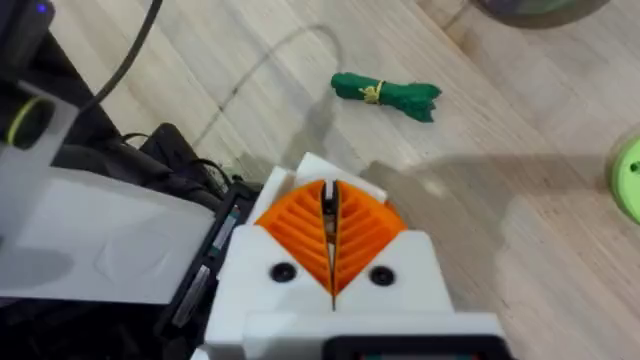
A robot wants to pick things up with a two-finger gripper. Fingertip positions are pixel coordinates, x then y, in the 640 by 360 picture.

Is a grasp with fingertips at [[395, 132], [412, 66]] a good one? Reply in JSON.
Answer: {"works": true}

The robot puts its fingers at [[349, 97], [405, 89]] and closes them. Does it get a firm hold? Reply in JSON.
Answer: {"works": false, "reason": "too_narrow"}

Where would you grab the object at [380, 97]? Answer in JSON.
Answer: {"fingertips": [[379, 116], [390, 72]]}

